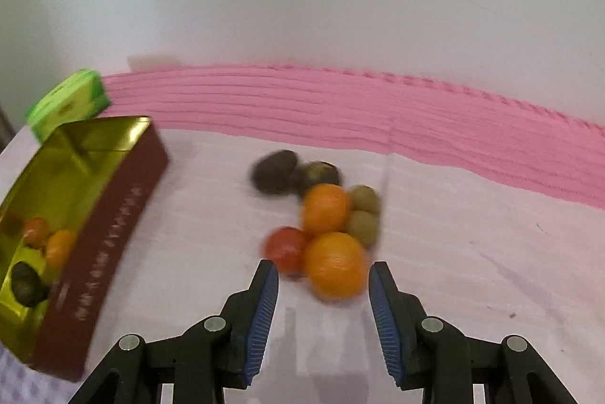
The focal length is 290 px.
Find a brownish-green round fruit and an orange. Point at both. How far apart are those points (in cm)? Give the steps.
Brownish-green round fruit: pixel (361, 225), depth ~ 18.7 cm
Orange: pixel (334, 257), depth ~ 15.8 cm
Gap in the image plane ~ 2.3 cm
Depth gap = 18.7 - 15.8 = 2.9 cm
Total distance = sqrt(gap in the image plane**2 + depth gap**2) = sqrt(2.3**2 + 2.9**2) = 3.7 cm
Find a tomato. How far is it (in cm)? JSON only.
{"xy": [284, 244], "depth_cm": 17.4}
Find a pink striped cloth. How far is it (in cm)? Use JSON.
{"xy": [514, 143], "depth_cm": 26.4}
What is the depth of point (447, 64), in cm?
32.0
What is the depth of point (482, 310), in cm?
16.3
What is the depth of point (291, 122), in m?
0.290
